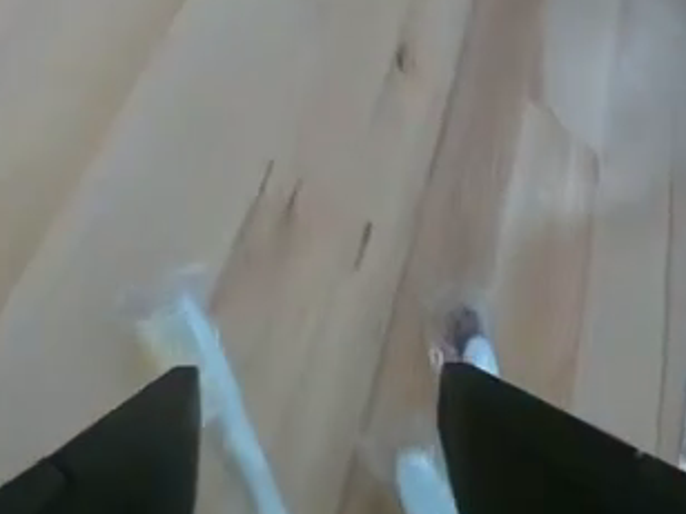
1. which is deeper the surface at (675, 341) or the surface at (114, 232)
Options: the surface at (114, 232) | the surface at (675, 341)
the surface at (675, 341)
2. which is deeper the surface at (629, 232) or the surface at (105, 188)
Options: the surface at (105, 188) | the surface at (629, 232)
the surface at (629, 232)
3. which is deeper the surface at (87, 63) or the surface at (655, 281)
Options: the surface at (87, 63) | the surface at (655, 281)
the surface at (655, 281)
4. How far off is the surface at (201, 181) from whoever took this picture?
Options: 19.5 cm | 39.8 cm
19.5 cm
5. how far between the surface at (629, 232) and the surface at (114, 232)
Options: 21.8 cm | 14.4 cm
21.8 cm
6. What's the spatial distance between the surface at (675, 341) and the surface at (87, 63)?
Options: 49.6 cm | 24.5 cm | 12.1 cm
24.5 cm
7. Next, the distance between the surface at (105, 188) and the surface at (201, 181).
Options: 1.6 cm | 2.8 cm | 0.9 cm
2.8 cm
